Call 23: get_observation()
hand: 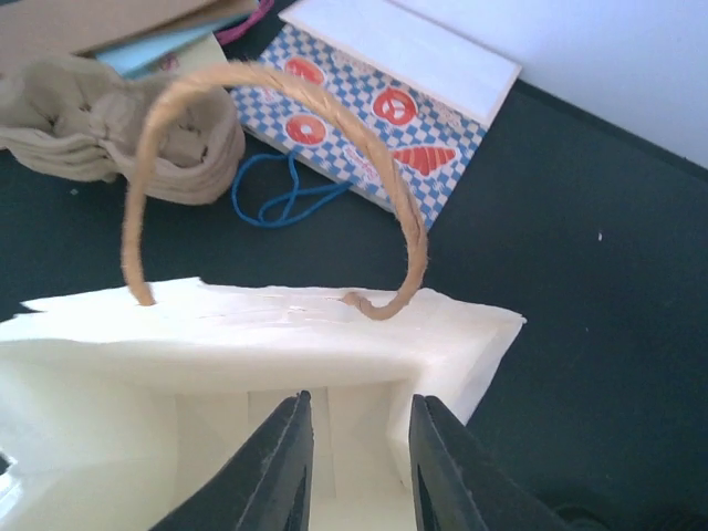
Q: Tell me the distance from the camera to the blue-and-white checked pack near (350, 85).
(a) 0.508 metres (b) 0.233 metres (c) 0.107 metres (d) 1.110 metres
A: a
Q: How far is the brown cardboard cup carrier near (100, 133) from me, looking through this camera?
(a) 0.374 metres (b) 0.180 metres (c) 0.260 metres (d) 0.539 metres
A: a
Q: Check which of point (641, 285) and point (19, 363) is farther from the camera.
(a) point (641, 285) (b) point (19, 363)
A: a
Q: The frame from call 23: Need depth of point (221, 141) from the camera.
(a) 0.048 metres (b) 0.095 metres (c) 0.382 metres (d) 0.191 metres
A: c
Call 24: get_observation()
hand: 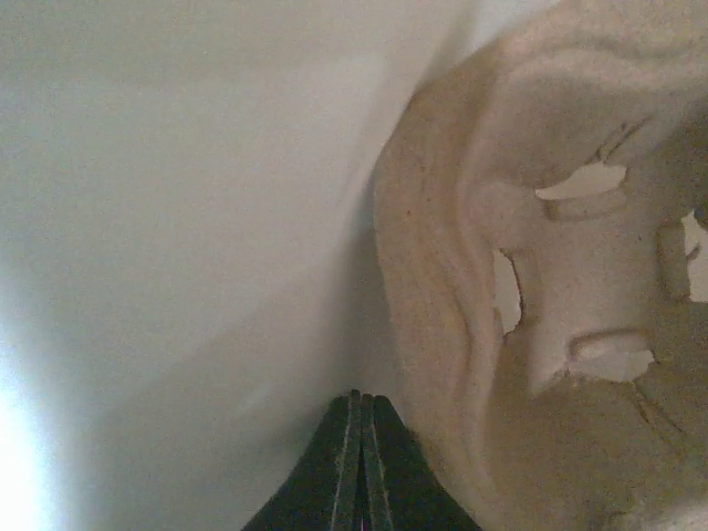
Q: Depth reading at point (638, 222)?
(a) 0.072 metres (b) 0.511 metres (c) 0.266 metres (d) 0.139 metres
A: d
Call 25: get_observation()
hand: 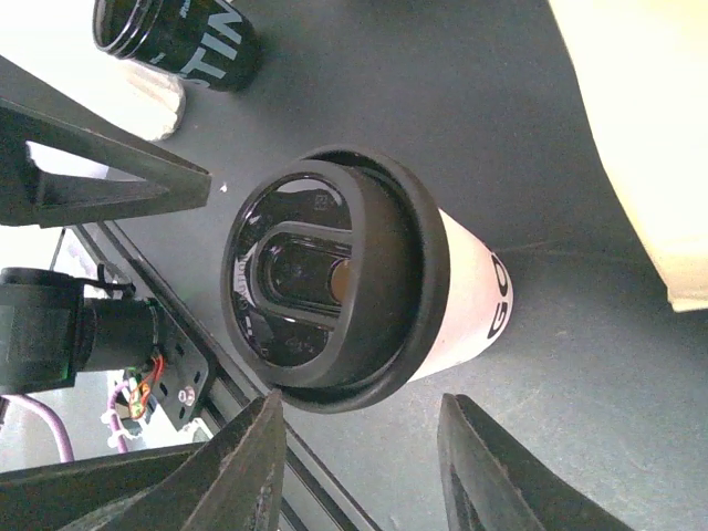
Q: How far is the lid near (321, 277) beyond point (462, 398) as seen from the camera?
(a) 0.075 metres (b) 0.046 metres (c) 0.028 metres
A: b
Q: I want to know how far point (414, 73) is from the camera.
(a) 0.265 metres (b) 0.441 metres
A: a
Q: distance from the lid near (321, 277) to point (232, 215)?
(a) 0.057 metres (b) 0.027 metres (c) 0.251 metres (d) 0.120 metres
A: c
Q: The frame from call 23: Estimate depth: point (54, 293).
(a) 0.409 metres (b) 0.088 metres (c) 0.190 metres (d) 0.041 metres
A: a
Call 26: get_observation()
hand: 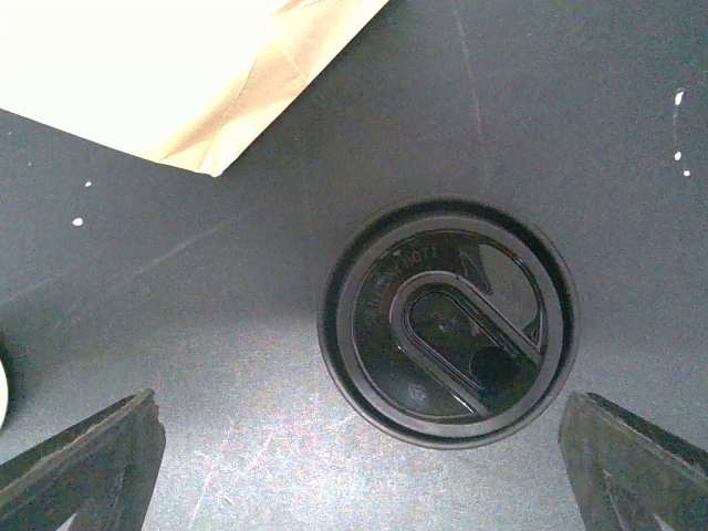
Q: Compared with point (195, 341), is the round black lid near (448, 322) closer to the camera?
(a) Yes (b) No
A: a
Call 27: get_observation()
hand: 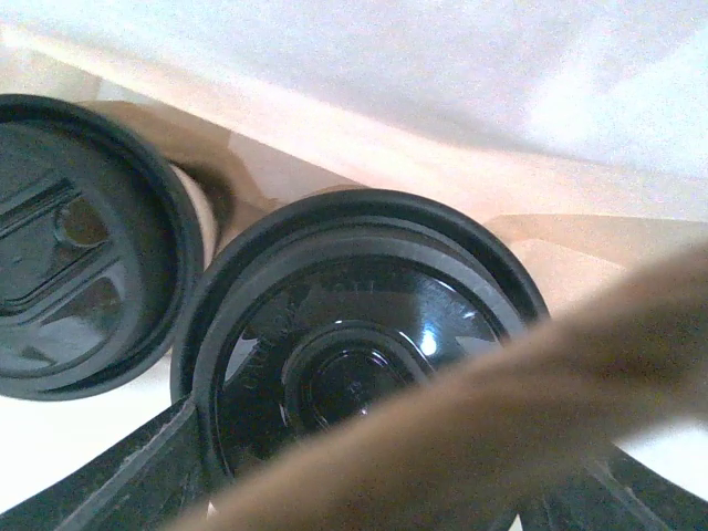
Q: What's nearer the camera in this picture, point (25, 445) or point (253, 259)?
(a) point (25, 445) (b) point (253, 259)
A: b
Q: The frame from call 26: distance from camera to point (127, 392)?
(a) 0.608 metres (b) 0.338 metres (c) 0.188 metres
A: c
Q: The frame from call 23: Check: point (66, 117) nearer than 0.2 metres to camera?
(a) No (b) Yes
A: a
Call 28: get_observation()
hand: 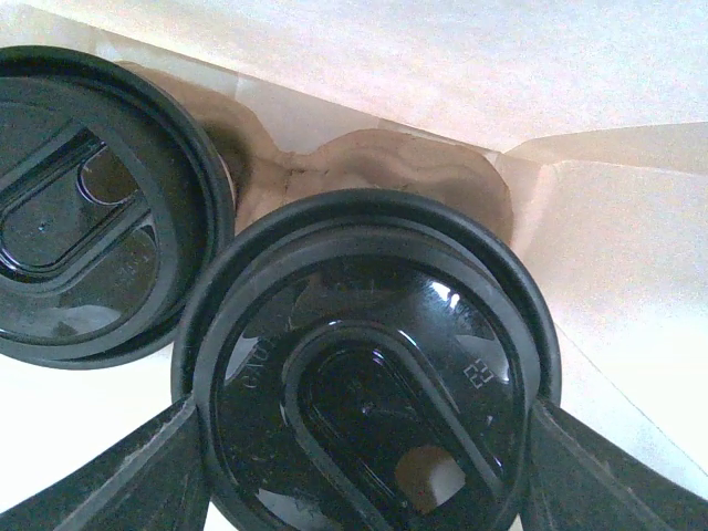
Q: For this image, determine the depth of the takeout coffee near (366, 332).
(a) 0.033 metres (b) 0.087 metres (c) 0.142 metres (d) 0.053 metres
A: b
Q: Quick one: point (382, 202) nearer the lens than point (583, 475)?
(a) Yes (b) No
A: b
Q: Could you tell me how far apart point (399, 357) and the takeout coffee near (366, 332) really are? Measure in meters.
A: 0.008 metres
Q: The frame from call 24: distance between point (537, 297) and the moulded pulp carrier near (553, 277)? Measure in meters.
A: 0.009 metres
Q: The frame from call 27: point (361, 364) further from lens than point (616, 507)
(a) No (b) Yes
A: b
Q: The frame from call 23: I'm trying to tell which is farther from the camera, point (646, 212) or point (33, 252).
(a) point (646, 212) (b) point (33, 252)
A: a
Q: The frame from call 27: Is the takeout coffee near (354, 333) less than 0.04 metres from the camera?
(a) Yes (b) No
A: b
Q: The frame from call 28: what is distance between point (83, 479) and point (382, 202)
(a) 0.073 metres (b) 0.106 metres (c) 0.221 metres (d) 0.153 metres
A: a
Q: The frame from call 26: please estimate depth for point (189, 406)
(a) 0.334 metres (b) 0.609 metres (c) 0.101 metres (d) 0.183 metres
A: d
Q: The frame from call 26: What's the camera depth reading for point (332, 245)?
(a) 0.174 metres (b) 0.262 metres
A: a
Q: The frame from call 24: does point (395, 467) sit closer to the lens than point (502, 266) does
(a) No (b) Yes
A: b
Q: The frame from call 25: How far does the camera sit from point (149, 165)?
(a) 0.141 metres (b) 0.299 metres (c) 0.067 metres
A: a
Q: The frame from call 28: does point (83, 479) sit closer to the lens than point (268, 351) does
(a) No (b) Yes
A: b
